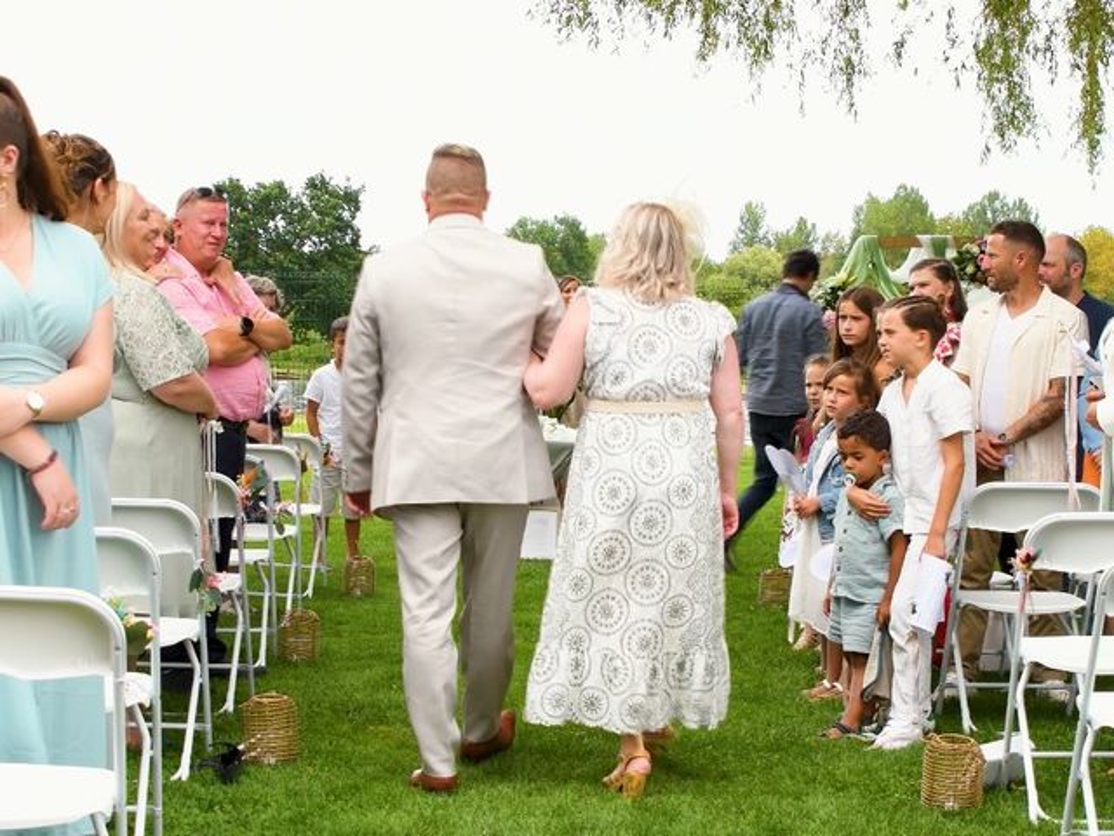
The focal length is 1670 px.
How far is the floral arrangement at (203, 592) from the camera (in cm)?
560.2
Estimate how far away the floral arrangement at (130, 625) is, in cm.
384.4
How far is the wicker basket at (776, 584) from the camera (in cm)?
977.3
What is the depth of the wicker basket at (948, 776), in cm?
534.8
